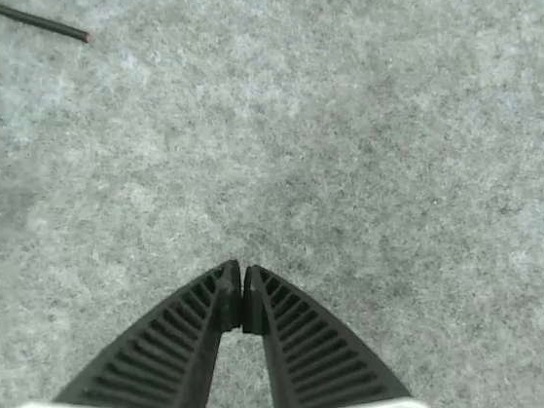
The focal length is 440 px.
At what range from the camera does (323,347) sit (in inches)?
3.80

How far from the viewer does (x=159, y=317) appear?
10.3cm

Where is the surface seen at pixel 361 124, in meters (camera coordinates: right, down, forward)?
(0.035, -0.031, 0.172)

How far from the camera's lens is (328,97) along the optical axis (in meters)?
0.172

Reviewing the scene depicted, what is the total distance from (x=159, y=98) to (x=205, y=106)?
17mm

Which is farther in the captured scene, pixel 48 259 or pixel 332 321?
pixel 48 259

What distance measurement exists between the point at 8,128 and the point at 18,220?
1.33 inches

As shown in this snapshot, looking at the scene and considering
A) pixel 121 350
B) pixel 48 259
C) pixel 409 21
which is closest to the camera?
pixel 121 350

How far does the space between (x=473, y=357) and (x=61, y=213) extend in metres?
0.162

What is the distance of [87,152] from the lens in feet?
0.528

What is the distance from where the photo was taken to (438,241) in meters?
0.170

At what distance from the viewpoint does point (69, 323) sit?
154mm

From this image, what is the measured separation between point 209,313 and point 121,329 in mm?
63

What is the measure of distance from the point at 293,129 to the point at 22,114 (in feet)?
0.324

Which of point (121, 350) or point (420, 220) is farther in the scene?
point (420, 220)

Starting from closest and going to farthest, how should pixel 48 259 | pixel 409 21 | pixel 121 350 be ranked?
1. pixel 121 350
2. pixel 48 259
3. pixel 409 21

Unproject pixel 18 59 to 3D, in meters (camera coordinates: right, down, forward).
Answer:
(-0.093, -0.053, 0.163)

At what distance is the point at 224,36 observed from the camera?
17.1 cm

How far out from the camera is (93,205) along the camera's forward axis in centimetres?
15.9

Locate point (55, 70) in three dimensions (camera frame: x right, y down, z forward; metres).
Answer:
(-0.079, -0.049, 0.163)

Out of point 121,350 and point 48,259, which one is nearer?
point 121,350

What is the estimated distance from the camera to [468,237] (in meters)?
0.172

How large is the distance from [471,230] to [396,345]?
5.4 centimetres
